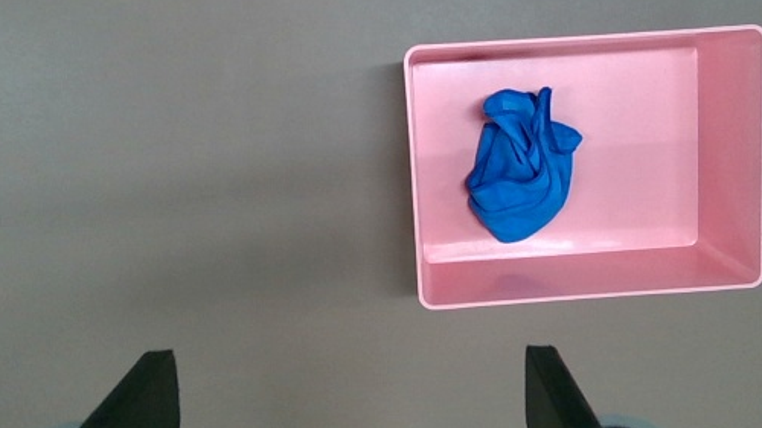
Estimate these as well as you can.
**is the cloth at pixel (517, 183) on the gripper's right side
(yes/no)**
Yes.

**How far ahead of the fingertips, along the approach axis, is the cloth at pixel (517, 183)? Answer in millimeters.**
424 mm.

